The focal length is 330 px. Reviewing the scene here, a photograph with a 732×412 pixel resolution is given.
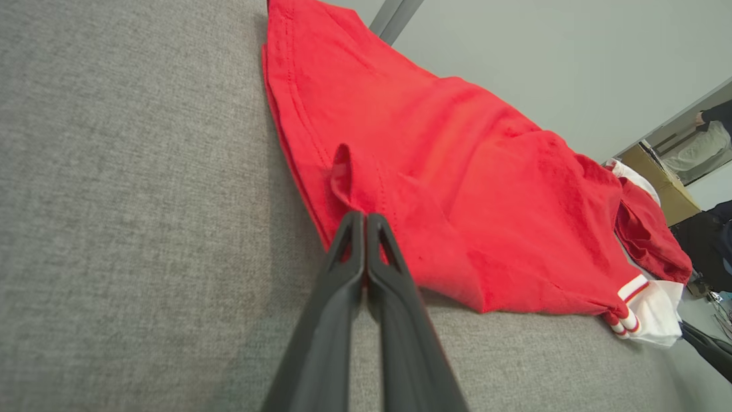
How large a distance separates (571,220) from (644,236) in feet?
0.638

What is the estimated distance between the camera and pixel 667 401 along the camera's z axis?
259mm

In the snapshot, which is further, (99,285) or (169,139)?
(169,139)

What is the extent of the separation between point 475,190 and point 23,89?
0.232 meters

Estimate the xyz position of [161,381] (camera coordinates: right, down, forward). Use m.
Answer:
(-0.058, 0.050, 0.088)

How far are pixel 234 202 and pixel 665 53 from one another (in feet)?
3.476

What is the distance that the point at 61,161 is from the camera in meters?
0.100

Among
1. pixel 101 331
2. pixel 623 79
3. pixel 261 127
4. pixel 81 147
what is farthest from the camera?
pixel 623 79

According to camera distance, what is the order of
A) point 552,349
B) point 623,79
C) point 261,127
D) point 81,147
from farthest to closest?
point 623,79 > point 552,349 > point 261,127 > point 81,147

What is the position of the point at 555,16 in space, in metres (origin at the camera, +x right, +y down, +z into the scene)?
(0.382, -0.383, 0.659)

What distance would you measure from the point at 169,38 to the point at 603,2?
82.4 cm

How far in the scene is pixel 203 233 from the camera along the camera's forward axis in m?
0.115

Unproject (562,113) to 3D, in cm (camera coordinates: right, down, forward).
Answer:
(51.4, -24.2, 86.6)

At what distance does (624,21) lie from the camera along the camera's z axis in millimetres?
689

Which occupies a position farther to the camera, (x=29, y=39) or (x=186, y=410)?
(x=29, y=39)

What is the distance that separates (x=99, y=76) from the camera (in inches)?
4.86

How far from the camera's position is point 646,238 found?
387mm

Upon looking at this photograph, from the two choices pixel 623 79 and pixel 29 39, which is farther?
pixel 623 79

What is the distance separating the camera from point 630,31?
708 millimetres

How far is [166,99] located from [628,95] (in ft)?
3.535

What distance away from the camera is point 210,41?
6.88 inches

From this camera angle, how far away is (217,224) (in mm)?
120
